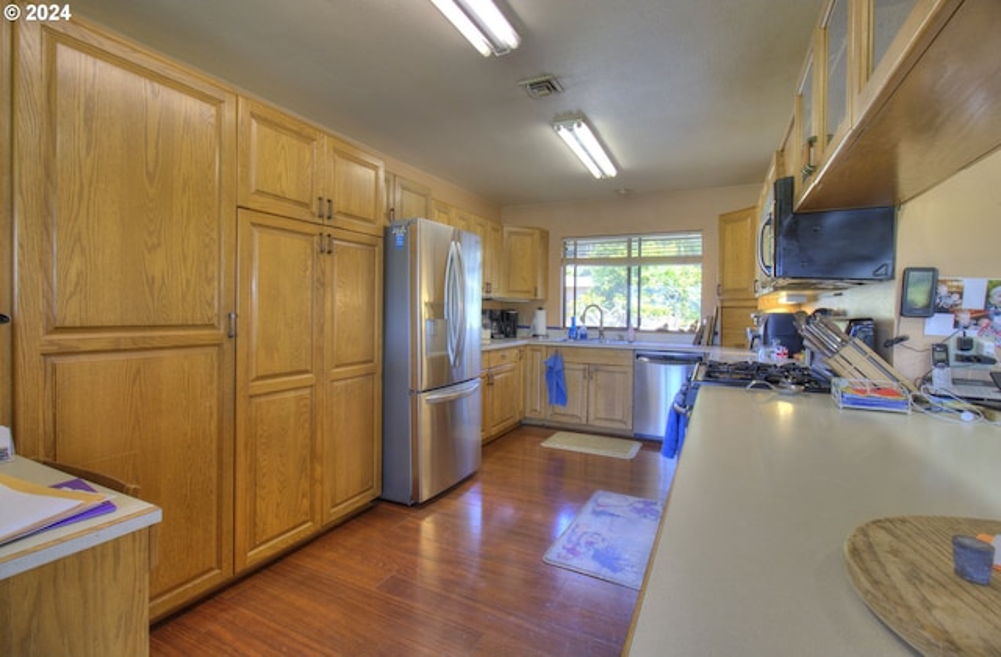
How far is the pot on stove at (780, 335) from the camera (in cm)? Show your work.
Endpoints: (791, 313), (791, 356)
Physical span ≈ 28.5 cm
Span in the image = 356 − 313 = 43 px
Focal length ≈ 450 px
Depth = focal length × physical span ÷ span in the image = 450 × 28.5 ÷ 43 = 298.3 cm
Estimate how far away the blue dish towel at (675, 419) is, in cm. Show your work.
Endpoints: (682, 388), (669, 459)
Physical span ≈ 38.6 cm
Span in the image = √((682 − 669)² + (459 − 388)²) = 72 px
Depth = focal length × physical span ÷ span in the image = 450 × 38.6 ÷ 72 = 241.2 cm
